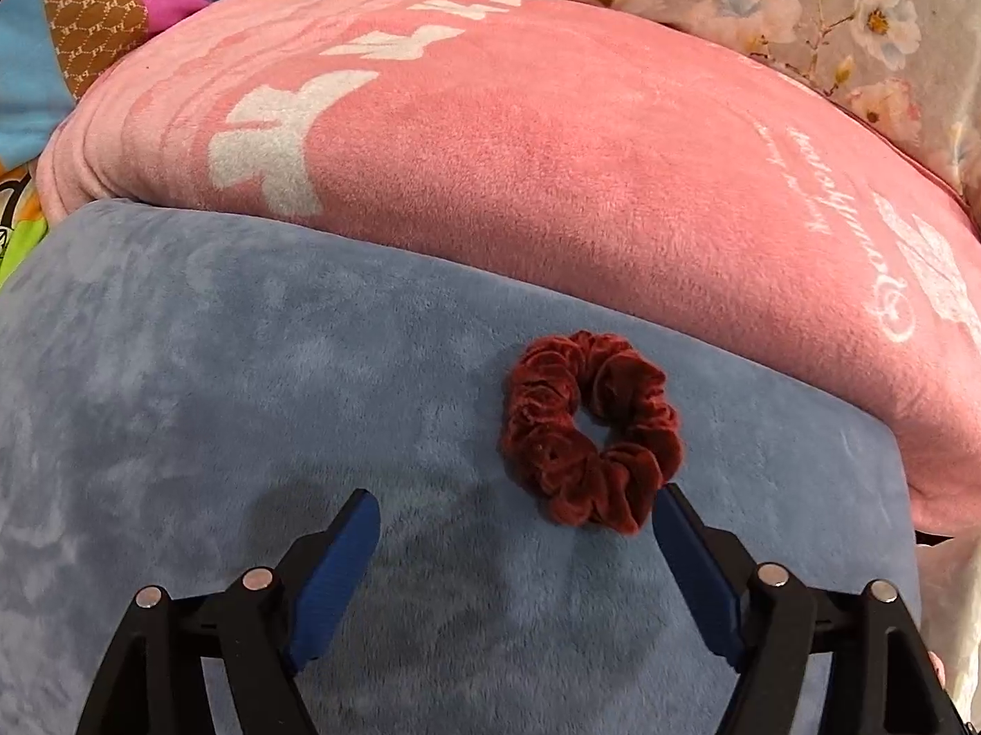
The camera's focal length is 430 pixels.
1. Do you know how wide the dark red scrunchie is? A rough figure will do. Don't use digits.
sixty-seven millimetres
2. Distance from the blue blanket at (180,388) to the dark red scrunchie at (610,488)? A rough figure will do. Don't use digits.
one hundred eighty-six millimetres
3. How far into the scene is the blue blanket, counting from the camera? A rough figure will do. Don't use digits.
one hundred forty-nine millimetres
